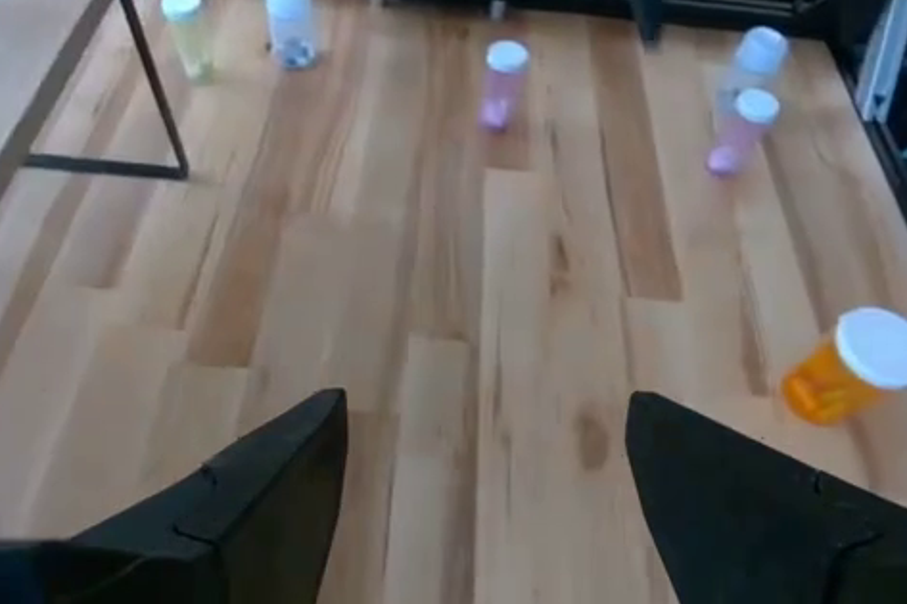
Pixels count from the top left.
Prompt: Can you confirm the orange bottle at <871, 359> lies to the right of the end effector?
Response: Yes.

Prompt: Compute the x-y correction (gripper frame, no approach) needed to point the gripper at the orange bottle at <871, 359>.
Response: 21 cm to the right / 7 cm down.

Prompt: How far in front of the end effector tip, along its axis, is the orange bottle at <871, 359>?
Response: 19 cm.

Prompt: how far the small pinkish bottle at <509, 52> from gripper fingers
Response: 37 cm.

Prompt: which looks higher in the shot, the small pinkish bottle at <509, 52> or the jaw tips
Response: The small pinkish bottle at <509, 52>.

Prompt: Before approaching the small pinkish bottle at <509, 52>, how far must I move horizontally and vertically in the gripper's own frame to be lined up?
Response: 3 cm to the right / 8 cm up.

